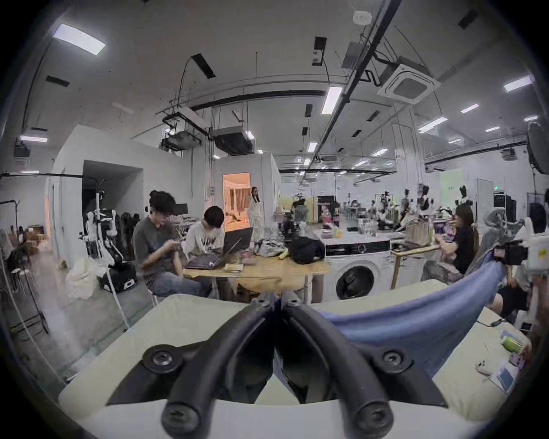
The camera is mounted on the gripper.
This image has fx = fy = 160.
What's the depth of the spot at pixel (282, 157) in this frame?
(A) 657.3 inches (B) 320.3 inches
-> (B)
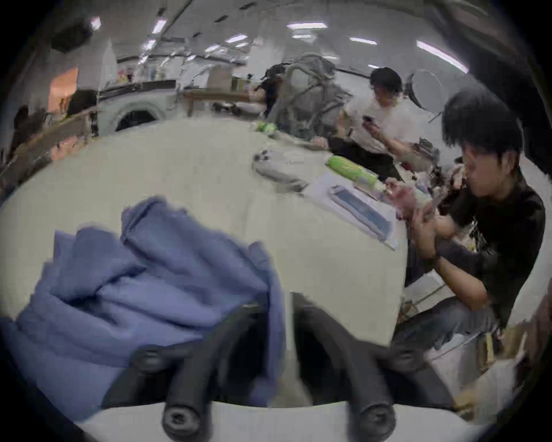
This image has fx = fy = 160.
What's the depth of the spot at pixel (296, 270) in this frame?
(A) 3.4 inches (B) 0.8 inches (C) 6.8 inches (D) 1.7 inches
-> (C)
